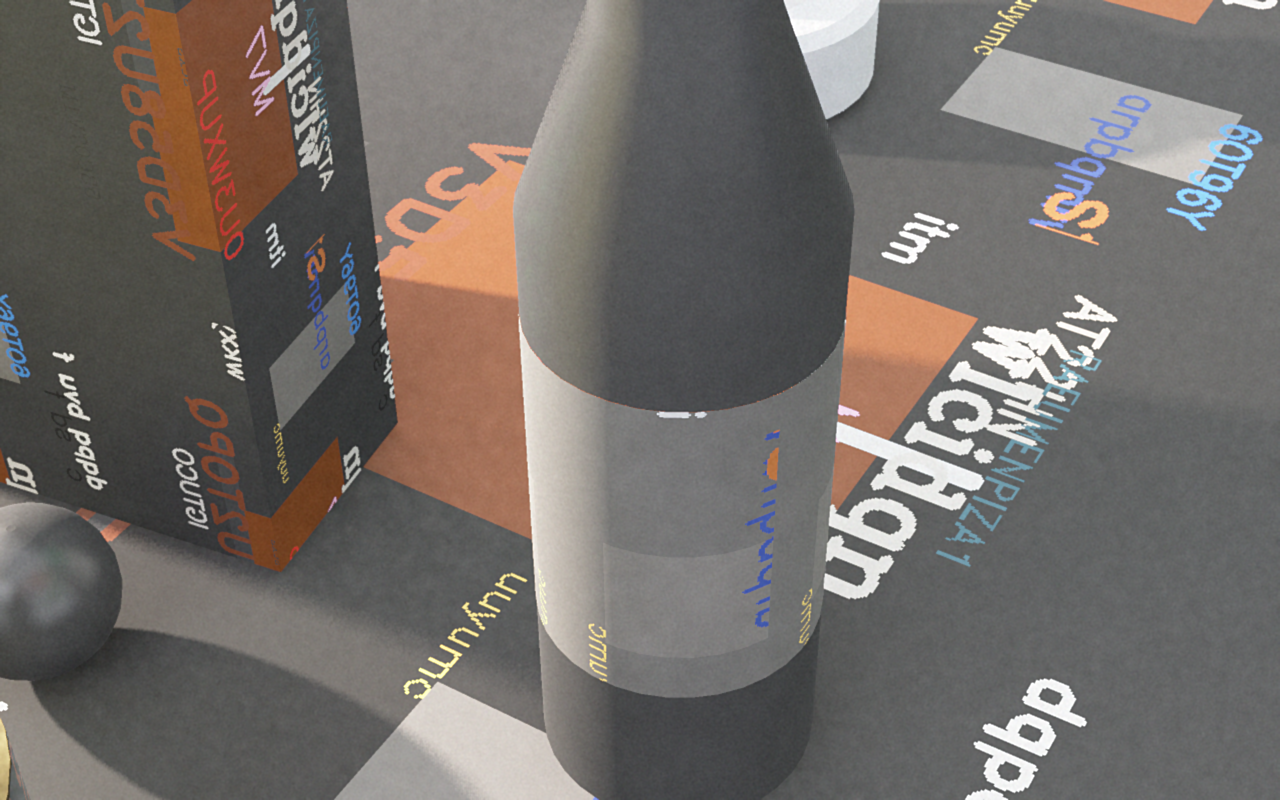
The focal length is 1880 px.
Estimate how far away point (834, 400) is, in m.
0.347
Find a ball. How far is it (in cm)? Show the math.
Position in the image: (53, 591)
Edges: (61, 507), (61, 674)
Span in the image = 674 - 507 = 167 px
True span ≈ 3.7 cm
Distance = focal length × true span / span in the image = 1880 × 3.7 / 167 = 41.7 cm
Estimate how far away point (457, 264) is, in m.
0.548
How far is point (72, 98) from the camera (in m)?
0.380
